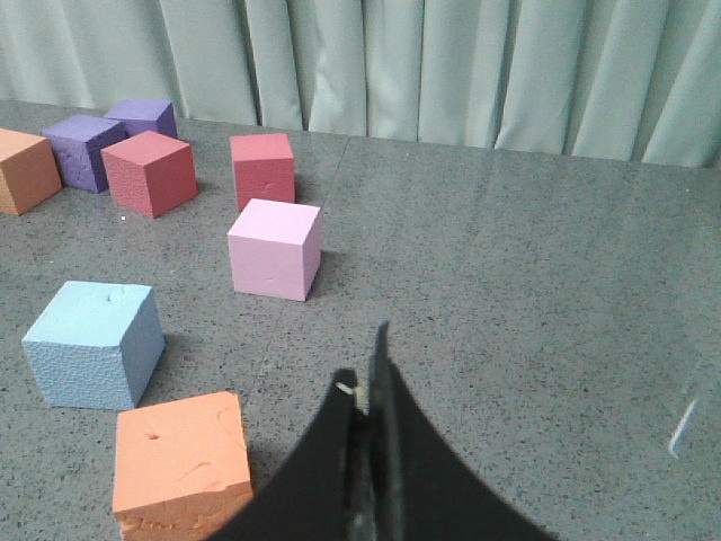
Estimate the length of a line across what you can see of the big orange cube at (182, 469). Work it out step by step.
Real span ≈ 6.1 cm
Edges: (115, 479), (245, 460)
Apparent span = √((245 − 115)² + (479 − 460)²) = 131 px
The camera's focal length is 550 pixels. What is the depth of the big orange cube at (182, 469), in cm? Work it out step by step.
Distance = focal length × real span ÷ apparent span = 550 × 6.1 ÷ 131 = 25.6 cm
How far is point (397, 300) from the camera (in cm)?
48.1
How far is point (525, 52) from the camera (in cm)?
66.8
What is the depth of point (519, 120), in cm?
72.0
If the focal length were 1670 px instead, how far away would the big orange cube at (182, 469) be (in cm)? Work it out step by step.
Distance = focal length × real span ÷ apparent span = 1670 × 6.1 ÷ 131 = 77.8 cm
